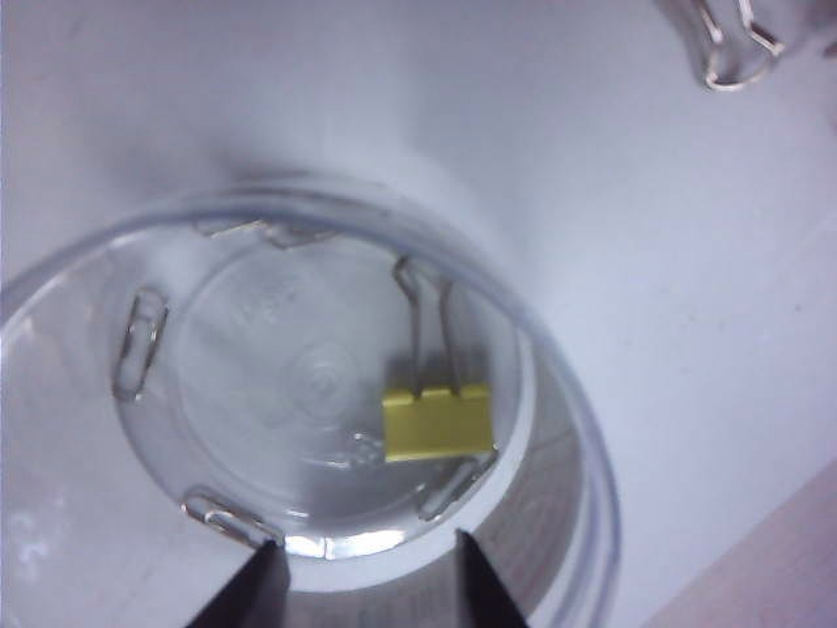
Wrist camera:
What's the approach distance from the fingertips to the yellow clip? Answer: approx. 0.043 m
Which way should I jog the tool to line it up with the yellow clip, left or right? Answer: right
